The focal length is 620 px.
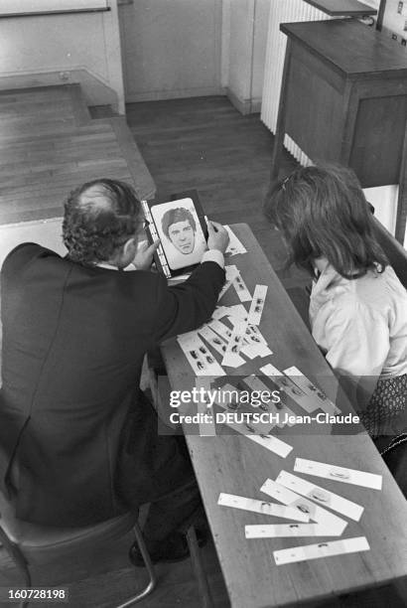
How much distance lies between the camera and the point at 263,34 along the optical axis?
5328 millimetres

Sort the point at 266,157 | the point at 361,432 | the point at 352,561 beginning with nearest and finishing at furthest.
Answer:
the point at 352,561
the point at 361,432
the point at 266,157

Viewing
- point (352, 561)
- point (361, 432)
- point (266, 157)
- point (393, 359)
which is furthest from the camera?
point (266, 157)

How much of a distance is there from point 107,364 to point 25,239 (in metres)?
2.35

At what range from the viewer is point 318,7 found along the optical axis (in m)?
3.80

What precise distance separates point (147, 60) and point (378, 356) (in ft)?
16.0

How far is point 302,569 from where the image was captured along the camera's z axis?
4.42 ft

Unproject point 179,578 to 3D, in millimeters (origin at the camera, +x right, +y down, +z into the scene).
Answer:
(-90, 1014, 2273)

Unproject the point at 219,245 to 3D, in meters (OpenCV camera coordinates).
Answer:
(0.06, -0.21, 2.18)

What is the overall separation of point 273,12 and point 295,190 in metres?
3.57

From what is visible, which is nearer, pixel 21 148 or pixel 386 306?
pixel 386 306

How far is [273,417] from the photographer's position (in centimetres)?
169

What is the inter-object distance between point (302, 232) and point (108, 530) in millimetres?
1069

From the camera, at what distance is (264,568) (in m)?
1.34

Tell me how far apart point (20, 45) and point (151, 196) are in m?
2.22

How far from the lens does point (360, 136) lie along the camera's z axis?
11.1 ft

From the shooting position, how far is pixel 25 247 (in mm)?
1795

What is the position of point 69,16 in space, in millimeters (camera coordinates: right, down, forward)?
(-1124, -2419, 5180)

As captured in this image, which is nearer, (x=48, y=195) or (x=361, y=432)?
(x=361, y=432)

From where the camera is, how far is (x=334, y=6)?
12.5 ft

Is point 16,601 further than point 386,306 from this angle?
Yes

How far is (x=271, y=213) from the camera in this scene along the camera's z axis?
195cm

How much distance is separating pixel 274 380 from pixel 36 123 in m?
3.78
